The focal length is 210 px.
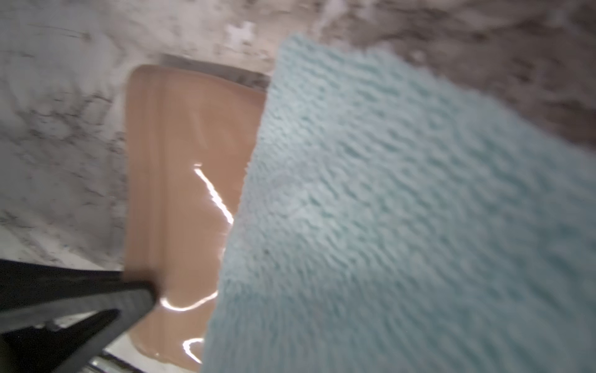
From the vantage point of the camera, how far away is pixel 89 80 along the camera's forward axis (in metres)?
0.130

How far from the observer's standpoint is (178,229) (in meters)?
0.113

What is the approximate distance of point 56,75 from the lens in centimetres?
13.5

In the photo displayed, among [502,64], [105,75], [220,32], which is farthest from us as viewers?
[105,75]

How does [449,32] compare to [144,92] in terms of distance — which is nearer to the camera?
[449,32]

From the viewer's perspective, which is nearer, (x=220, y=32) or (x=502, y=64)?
(x=502, y=64)

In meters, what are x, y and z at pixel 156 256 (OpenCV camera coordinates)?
(-0.074, 0.034, 0.108)

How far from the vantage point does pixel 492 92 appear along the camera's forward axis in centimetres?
8.7

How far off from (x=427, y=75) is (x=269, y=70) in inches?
2.75

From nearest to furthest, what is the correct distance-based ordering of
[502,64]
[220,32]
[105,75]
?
[502,64] → [220,32] → [105,75]

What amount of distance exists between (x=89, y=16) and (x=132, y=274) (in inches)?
5.46

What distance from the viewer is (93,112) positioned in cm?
13.5

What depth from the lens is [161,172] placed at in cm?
10.7

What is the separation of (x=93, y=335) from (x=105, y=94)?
12.5 centimetres

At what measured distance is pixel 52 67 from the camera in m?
0.134

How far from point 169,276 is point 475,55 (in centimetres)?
17.3

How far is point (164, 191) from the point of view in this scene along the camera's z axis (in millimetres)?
109

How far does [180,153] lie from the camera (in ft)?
0.348

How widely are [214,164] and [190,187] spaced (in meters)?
0.018

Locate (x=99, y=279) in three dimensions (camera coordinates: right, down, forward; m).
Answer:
(-0.093, 0.041, 0.097)

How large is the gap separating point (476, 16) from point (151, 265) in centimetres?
18.0

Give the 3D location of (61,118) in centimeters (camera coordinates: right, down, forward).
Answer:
(-16.2, -4.3, 14.2)

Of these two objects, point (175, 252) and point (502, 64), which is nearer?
point (502, 64)
